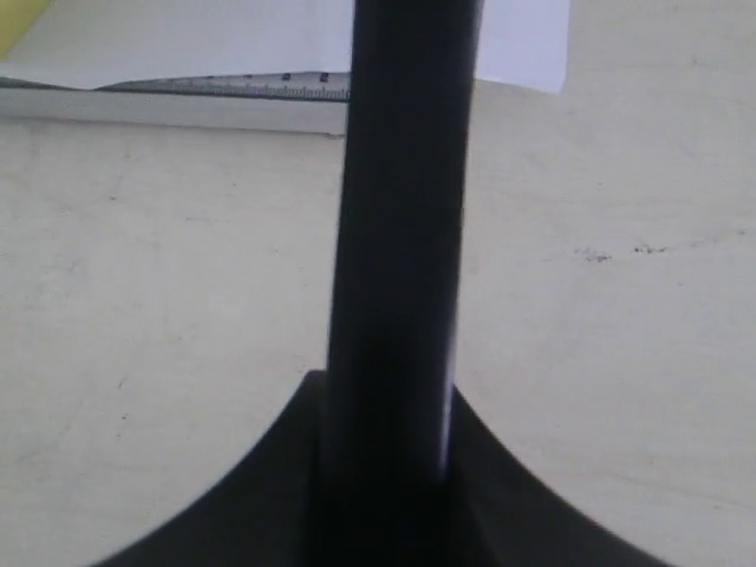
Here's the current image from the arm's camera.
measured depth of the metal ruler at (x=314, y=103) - 15.3 cm
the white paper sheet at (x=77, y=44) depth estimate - 15.4 cm
